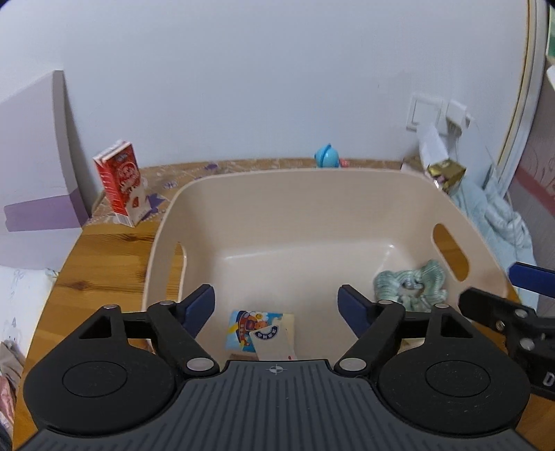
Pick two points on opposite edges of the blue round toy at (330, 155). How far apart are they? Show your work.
Actual span: about 4.6 cm
Opposite edges: (314, 155), (339, 155)
Span in pixels = 339 - 314 = 25 px
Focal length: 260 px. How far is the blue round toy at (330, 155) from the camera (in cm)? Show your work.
Distance = focal length * actual span / span in pixels = 260 * 4.6 / 25 = 47.8 cm
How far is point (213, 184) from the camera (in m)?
0.271
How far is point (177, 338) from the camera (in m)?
0.072
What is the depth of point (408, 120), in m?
0.509
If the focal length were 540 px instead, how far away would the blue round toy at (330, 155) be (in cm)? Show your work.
Distance = focal length * actual span / span in pixels = 540 * 4.6 / 25 = 99.4 cm
